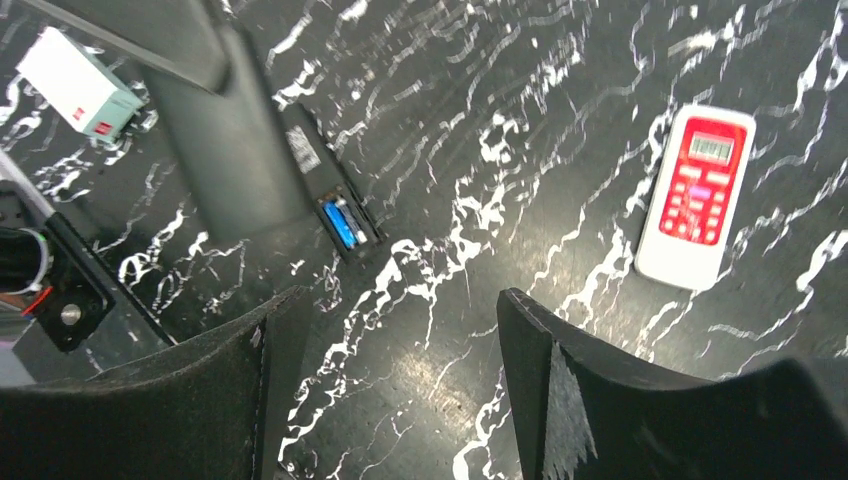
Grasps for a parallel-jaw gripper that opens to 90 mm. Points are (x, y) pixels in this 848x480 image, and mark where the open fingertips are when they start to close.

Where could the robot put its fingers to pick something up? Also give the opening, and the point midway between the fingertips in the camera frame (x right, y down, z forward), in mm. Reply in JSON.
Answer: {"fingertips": [[638, 184], [743, 211]], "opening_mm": 75, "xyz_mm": [200, -35, 326]}

